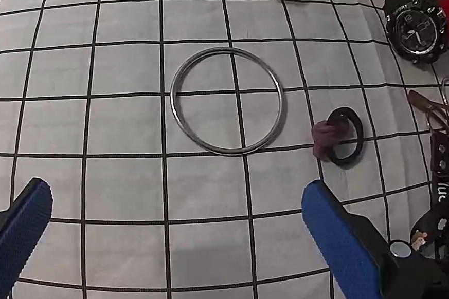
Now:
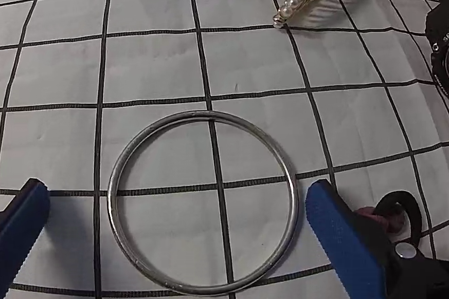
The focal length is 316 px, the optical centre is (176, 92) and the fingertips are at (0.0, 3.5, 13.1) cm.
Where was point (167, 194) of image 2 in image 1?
[205, 95]
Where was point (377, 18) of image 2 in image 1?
out of view
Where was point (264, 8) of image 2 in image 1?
out of view
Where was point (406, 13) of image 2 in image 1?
out of view
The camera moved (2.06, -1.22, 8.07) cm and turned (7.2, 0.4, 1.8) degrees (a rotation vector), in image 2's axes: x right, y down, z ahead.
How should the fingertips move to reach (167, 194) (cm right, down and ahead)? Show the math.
In image 1: (205, 95)
Lens distortion: small
With the camera's turn undone = (205, 95) rotated by (-7.2, -0.4, -1.8) degrees = (204, 134)
Shift in y = 134 - 194 = -60 px
Pixels from centre = 134 - 92 = 42 px
Depth = (focal length * move down - pixels from centre * move ahead) / shift = (316 * (-1.22) - 42 * 8.07) / (-60) = (-385.52 - 338.94) / (-60) = -724.46 / (-60) = 12.1 cm
Right of the camera: about -0.4 cm
Down from the camera: about 4.1 cm
From the fingertips = (right, down, depth) - fingertips = (-0.4, 4.1, 12.1) - (0.0, 3.5, 13.1) = (-0.4, 0.6, -1.0) cm
Is that point where the fingertips would close? yes
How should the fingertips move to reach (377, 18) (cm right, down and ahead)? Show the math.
In image 1: out of view, so can't triangulate
Depth: about 16.4 cm
Right of the camera: about 12.5 cm
Down from the camera: about -4.6 cm
From the fingertips = (right, down, depth) - fingertips = (12.5, -4.6, 16.4) - (0.0, 3.5, 13.1) = (12.5, -8.1, 3.3) cm
Is that point where the fingertips would close? no
